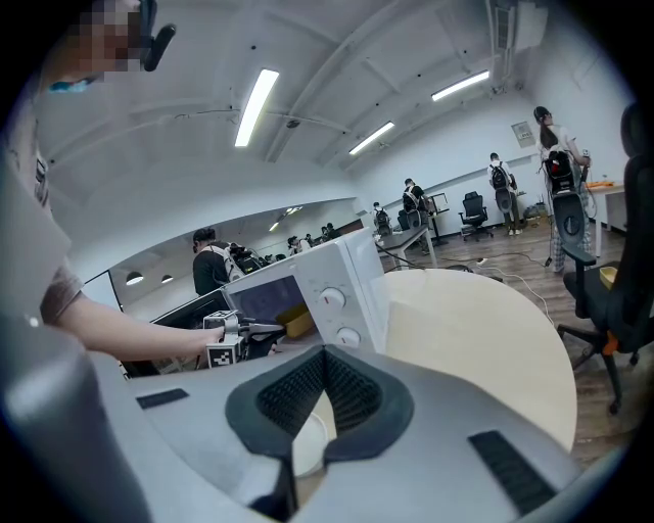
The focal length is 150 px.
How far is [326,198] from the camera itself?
4.057m

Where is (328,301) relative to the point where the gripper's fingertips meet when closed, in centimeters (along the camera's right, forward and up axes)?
(0.8, 12.3, -0.1)

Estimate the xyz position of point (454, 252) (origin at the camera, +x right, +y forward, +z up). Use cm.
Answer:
(254.2, 259.2, 27.1)

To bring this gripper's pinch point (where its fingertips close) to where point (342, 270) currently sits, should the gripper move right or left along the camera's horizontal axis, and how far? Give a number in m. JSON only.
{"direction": "right", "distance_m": 0.028}

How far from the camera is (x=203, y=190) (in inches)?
87.28

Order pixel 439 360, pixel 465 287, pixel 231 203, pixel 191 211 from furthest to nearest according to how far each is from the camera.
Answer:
pixel 231 203 > pixel 191 211 > pixel 465 287 > pixel 439 360

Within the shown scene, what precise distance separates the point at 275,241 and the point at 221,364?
4349 mm

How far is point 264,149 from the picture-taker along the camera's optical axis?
274.4 cm

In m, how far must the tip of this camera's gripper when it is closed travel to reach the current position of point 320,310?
0.146

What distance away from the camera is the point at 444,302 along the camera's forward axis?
0.357 metres

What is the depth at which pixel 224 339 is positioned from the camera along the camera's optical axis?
9.63 inches

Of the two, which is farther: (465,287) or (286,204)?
(286,204)

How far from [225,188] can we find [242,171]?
22.05 inches

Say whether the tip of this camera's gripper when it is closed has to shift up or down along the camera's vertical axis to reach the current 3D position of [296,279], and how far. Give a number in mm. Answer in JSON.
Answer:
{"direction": "up", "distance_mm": 28}

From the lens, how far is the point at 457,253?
8.137 ft

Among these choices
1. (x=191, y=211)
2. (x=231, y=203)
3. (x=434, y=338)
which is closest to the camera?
(x=434, y=338)

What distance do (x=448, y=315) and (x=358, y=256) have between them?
0.907 feet

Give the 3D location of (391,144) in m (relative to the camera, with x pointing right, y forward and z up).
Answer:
(1.756, 3.402, 3.335)

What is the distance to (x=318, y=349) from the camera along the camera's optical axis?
96 millimetres

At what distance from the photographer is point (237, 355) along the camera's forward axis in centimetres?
24.3

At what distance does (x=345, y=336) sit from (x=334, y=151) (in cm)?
459.6

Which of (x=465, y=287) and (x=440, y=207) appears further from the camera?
(x=440, y=207)

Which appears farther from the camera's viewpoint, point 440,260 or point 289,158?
point 289,158

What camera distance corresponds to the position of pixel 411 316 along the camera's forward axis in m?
0.375

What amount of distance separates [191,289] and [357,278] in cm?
415.2

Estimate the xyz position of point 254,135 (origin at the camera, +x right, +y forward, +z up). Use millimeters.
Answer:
(-1377, 2246, 2485)

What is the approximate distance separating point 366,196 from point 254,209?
3.373 meters
